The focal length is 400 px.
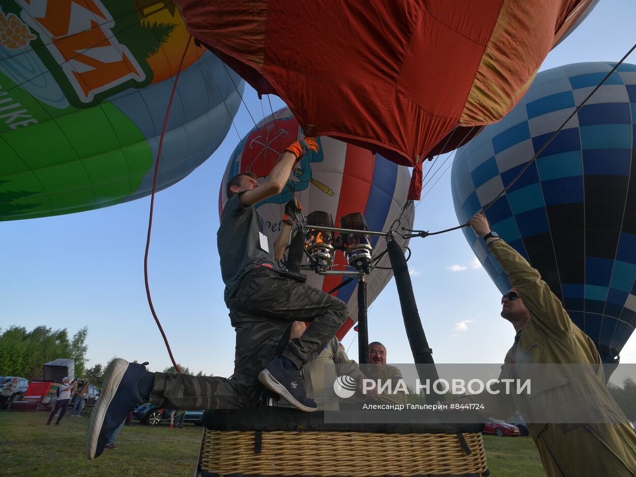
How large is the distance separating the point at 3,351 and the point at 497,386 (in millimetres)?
45354

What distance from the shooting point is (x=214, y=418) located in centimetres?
124

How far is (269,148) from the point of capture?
23.4ft

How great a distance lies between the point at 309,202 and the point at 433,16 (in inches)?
185

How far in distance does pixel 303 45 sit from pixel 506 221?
7.35 m

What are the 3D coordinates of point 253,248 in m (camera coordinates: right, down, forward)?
(-0.28, 0.05, 1.79)

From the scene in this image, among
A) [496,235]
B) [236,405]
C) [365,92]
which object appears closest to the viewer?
[236,405]

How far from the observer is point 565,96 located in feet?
28.1

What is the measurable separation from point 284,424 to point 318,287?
5560 millimetres

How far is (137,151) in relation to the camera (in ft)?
22.0

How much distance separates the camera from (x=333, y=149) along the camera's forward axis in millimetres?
7251

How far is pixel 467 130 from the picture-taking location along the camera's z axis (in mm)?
3187

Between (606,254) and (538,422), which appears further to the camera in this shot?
(606,254)

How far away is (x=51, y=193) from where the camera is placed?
6.42m

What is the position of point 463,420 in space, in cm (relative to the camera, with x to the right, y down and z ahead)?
(48, 60, 132)

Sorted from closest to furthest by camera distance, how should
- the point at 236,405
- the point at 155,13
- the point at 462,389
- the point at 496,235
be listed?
the point at 236,405 < the point at 462,389 < the point at 496,235 < the point at 155,13

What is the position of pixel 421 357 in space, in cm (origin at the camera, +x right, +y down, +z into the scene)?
(41, 47, 158)

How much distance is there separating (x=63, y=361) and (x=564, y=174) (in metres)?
25.0

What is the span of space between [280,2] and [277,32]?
17cm

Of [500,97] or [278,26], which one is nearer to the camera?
[278,26]

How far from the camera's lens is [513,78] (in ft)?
9.82

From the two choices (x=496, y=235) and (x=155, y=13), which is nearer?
(x=496, y=235)

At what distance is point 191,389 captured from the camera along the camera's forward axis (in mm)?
1305
